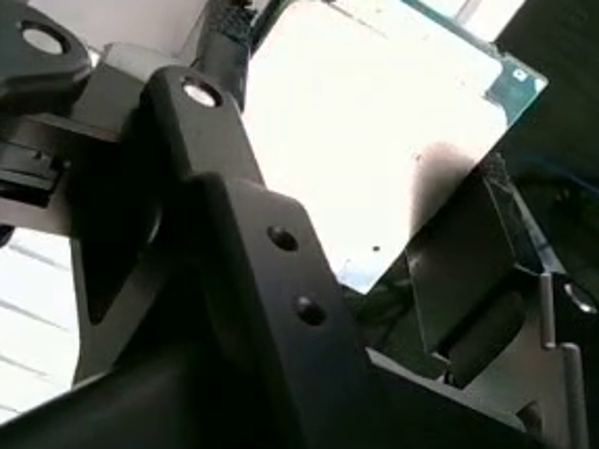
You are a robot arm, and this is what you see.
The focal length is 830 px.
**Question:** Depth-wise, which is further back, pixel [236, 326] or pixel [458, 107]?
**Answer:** Pixel [458, 107] is the farther one.

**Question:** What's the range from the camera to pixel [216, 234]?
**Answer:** It's 8.7 cm away.

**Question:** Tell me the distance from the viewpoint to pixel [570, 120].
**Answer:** Somewhere near 129.8 cm.

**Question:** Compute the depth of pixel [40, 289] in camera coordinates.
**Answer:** Estimated at 42.7 cm.

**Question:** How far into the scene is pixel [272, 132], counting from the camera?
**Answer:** Around 14.4 cm.

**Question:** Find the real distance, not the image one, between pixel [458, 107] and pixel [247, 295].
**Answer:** Straight line: 7.5 cm.

